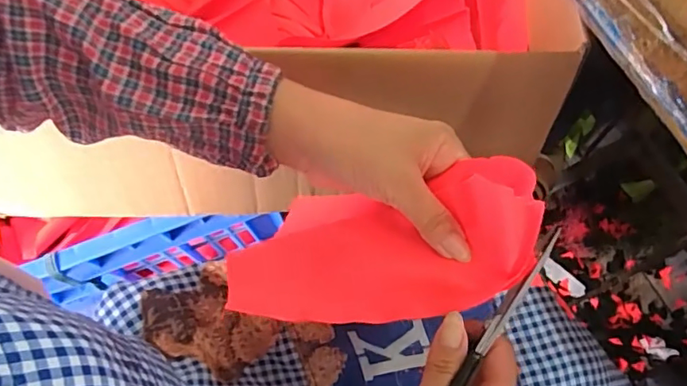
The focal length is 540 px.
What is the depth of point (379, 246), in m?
0.32
